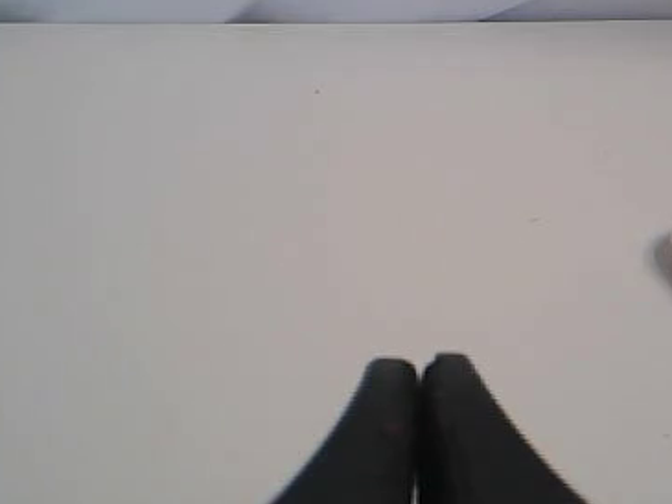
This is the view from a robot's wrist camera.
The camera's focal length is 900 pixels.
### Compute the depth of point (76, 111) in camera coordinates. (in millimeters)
567 mm.

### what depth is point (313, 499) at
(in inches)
3.3 in.

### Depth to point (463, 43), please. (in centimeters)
64.2 cm.

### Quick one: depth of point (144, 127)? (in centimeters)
54.8 cm.

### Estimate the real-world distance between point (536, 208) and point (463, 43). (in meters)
0.219 m.

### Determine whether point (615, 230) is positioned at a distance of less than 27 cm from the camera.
No.

